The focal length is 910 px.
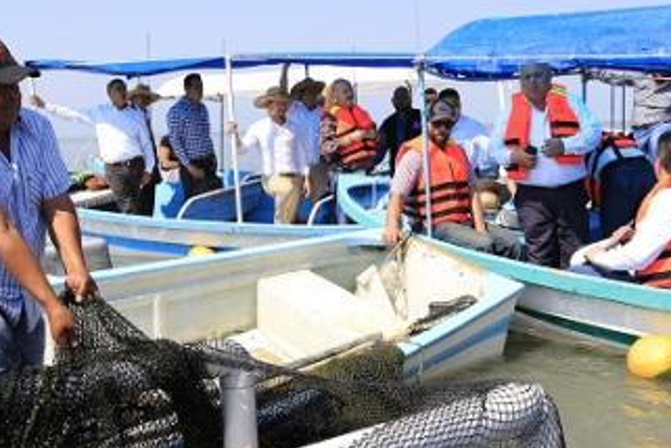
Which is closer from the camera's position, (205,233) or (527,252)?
(527,252)

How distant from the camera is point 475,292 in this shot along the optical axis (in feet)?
21.4

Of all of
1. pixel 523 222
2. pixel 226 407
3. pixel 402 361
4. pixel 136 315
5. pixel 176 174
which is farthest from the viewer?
pixel 176 174

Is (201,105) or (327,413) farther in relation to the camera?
(201,105)

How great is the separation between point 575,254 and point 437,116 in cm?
172

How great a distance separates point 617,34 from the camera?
731cm

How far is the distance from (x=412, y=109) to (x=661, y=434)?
662 cm

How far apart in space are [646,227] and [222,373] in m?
4.06

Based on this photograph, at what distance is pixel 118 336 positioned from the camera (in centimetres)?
333

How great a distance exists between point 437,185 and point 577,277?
5.44ft

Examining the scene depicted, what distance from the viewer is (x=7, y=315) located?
3489mm

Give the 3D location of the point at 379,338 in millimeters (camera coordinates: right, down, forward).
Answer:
(263, 681, 5399)

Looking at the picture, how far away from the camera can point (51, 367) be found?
2.91 meters

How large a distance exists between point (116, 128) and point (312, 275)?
5630 mm

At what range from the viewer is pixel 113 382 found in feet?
9.79

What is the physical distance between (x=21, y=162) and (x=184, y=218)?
7563mm

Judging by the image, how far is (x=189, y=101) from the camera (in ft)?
37.3

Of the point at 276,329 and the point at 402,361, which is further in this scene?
the point at 276,329

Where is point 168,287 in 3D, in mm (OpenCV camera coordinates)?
(-1127, 432, 6160)

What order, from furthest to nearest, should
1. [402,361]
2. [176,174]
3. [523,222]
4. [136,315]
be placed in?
[176,174]
[523,222]
[136,315]
[402,361]

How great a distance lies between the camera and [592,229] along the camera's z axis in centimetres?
849

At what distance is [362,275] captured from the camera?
7.41 m

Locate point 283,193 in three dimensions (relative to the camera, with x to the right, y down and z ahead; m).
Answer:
(-0.61, -0.35, 10.77)
